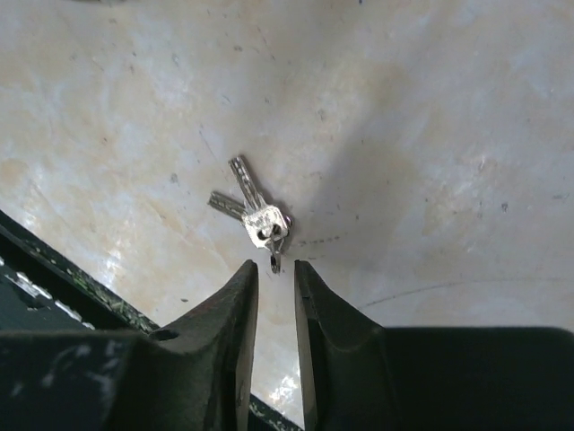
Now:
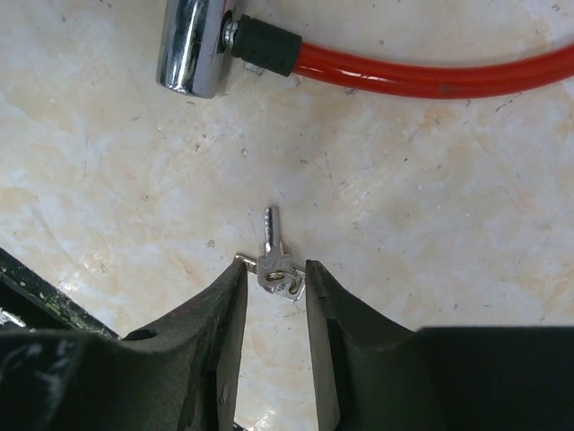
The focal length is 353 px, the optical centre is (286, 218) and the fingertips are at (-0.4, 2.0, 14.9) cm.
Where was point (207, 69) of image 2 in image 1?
out of view
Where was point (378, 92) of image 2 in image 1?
out of view
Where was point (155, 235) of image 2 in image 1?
[123, 181]
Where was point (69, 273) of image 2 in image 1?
[69, 238]
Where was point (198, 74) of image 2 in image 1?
out of view
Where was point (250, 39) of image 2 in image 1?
out of view
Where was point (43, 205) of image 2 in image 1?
[33, 171]
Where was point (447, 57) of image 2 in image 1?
out of view
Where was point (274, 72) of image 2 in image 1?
out of view
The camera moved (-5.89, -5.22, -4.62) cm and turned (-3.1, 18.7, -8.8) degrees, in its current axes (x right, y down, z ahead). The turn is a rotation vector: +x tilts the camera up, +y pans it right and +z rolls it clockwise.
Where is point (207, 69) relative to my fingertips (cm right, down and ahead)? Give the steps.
Same point in image 1: out of view, so can't triangulate
Depth ~ 13.6 cm
Right of the camera = (x - centre x) * depth / focal length = (207 - 286) * 13.6 / 353 = -3.0 cm
Down from the camera = (y - centre y) * depth / focal length = (69 - 218) * 13.6 / 353 = -5.7 cm
From the fingertips = (right, down, depth) - fingertips = (-3.0, -5.7, 13.6) - (-0.4, 2.0, 14.9) = (-2.6, -7.7, -1.3) cm
Would the fingertips close on that exact spot? no
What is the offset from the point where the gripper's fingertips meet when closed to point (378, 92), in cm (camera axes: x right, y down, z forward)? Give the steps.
Same point in image 1: out of view, so can't triangulate
Depth ~ 15.0 cm
Right of the camera = (x - centre x) * depth / focal length = (378 - 286) * 15.0 / 353 = 3.9 cm
Down from the camera = (y - centre y) * depth / focal length = (92 - 218) * 15.0 / 353 = -5.4 cm
From the fingertips = (right, down, depth) - fingertips = (3.9, -5.4, 15.0) - (-0.4, 2.0, 14.9) = (4.3, -7.4, 0.1) cm
Would the fingertips close on that exact spot? no
